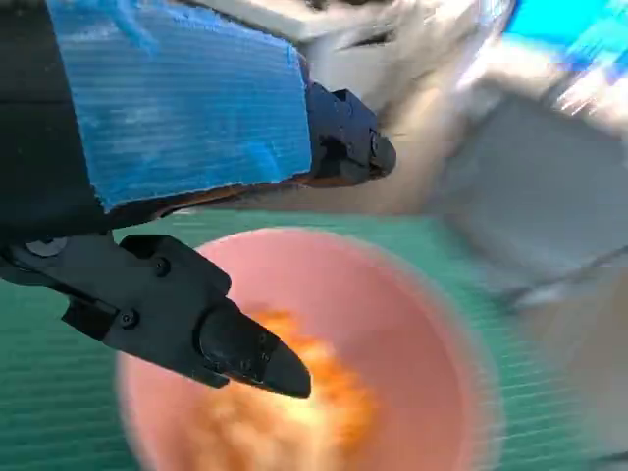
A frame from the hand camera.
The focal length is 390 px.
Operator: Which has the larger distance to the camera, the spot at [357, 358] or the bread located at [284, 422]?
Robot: spot at [357, 358]
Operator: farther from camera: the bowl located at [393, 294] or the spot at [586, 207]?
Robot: spot at [586, 207]
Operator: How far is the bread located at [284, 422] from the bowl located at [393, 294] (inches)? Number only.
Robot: 4.6
